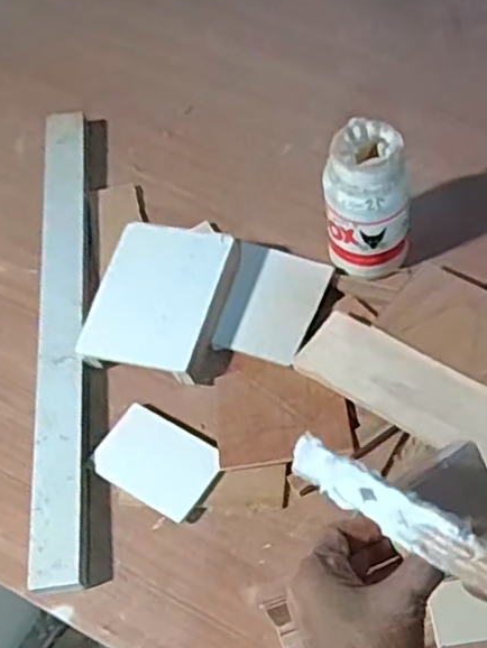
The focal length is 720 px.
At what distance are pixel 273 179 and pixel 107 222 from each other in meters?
0.185

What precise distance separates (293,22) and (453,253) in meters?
0.399

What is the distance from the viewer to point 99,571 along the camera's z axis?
2.003ft

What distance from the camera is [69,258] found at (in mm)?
795

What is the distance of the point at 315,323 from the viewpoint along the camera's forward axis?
0.702 meters

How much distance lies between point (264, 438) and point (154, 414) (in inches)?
4.26

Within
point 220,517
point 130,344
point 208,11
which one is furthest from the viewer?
point 208,11

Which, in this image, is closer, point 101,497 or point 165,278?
point 101,497

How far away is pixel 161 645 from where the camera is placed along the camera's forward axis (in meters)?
0.568

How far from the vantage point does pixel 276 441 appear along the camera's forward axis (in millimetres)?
643

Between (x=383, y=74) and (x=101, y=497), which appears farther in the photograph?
(x=383, y=74)

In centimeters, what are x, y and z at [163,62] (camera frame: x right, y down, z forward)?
(-8.8, -29.9, 97.5)

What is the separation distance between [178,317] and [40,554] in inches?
9.65

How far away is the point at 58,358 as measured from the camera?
71.8cm

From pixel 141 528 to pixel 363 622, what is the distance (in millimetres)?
364

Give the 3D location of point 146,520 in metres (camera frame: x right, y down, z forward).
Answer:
(-0.085, 0.174, 0.631)

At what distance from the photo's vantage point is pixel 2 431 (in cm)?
71.7

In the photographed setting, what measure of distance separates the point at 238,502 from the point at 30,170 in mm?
469

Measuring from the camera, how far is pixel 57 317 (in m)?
0.753

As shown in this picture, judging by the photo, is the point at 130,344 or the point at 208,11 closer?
the point at 130,344

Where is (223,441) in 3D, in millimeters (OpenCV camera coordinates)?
(-17, 108, 655)

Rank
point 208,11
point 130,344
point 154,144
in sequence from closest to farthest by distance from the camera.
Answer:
1. point 130,344
2. point 154,144
3. point 208,11

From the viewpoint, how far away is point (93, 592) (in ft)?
1.988
